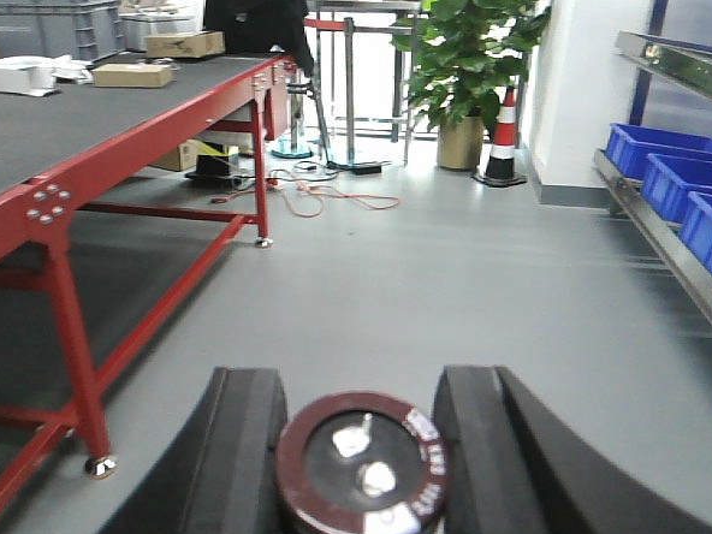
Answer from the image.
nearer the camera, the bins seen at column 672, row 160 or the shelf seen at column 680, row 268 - The shelf
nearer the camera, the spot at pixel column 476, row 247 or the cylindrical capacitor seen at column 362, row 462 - The cylindrical capacitor seen at column 362, row 462
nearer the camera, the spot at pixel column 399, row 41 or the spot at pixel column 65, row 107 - The spot at pixel column 65, row 107
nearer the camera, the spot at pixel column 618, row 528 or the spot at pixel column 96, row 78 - The spot at pixel column 618, row 528
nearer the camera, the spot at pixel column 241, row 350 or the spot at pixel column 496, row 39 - The spot at pixel column 241, row 350
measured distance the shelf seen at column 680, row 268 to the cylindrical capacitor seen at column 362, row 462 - 6.5 ft
